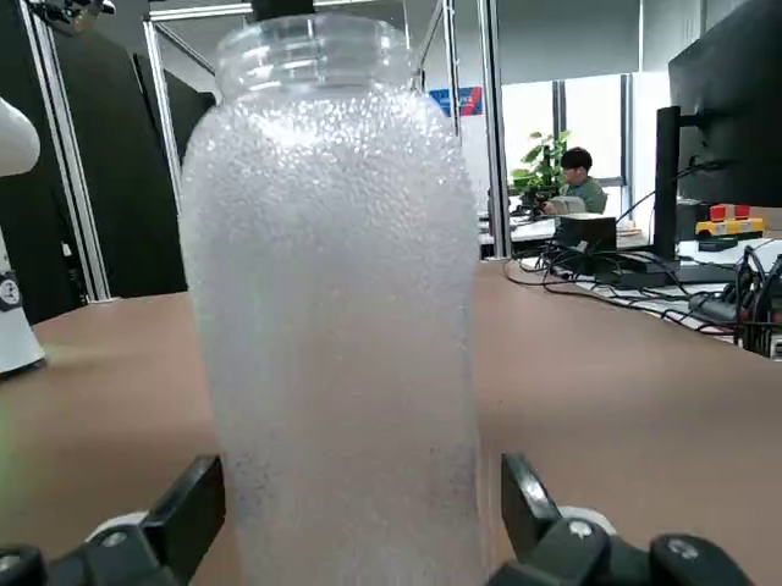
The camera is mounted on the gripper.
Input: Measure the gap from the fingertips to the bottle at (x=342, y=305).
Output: The bottle at (x=342, y=305) is 67 millimeters away.
